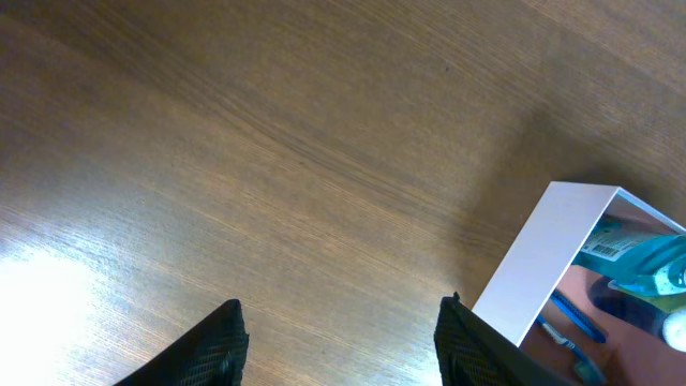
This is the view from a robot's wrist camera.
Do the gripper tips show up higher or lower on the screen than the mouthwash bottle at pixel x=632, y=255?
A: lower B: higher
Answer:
A
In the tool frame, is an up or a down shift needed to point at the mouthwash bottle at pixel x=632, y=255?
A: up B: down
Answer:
B
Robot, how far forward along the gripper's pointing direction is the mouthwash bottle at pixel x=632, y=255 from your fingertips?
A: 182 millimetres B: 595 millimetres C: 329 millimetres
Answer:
A
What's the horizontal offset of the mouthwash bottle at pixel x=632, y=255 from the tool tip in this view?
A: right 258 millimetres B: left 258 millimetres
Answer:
A
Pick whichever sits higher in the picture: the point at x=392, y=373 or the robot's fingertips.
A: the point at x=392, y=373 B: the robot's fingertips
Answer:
B
